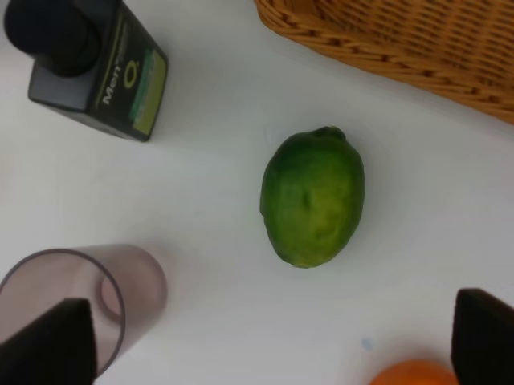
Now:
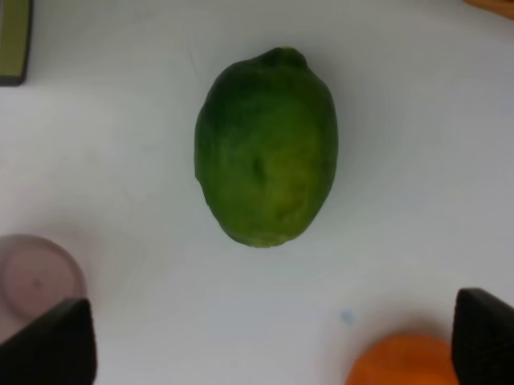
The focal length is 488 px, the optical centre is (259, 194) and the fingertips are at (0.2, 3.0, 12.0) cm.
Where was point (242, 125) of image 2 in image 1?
[297, 169]
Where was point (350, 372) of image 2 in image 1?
out of view
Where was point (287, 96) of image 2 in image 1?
[330, 153]
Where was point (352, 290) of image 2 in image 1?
[373, 320]
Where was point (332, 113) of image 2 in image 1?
[362, 171]
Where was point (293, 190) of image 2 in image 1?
[329, 218]
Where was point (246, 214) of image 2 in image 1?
[294, 233]
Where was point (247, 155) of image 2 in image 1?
[299, 189]
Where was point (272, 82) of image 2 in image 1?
[320, 144]
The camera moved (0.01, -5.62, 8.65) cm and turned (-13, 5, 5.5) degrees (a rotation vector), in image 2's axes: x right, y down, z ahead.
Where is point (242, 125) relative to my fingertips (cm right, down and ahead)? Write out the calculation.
Same point in image 1: (297, 169)
Lens distortion: small
Without the rotation = (297, 169) rotated by (13, -5, -5.5) degrees = (247, 53)
Shift in y = 53 - 125 = -72 px
Pixels from centre = 53 - 194 = -141 px
Depth = (focal length × move down - pixels from centre × move ahead) / shift = (488 × (-5.62) - (-141) × 8.65) / (-72) = (-2742.56 - (-1219.65)) / (-72) = -1522.91 / (-72) = 21.2 cm
Right of the camera = (x - centre x) × depth / focal length = (242 - 259) × 21.2 / 488 = -0.7 cm
Down from the camera = (y - centre y) × depth / focal length = (125 - 194) × 21.2 / 488 = -3.0 cm
From the fingertips = (right, down, depth) - fingertips = (-0.7, -3.0, 21.2) - (0.2, 3.0, 12.0) = (-0.9, -6.0, 9.2) cm
Would the fingertips close on that exact spot? no
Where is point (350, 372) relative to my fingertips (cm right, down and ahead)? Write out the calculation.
Same point in image 1: out of view, so can't triangulate
Depth ≈ 29.3 cm
Right of the camera = (x - centre x) × depth / focal length = (350 - 259) × 29.3 / 488 = 5.5 cm
Down from the camera = (y - centre y) × depth / focal length = (372 - 194) × 29.3 / 488 = 10.7 cm
From the fingertips = (right, down, depth) - fingertips = (5.5, 10.7, 29.3) - (0.2, 3.0, 12.0) = (5.3, 7.7, 17.3) cm
Would the fingertips close on that exact spot? no
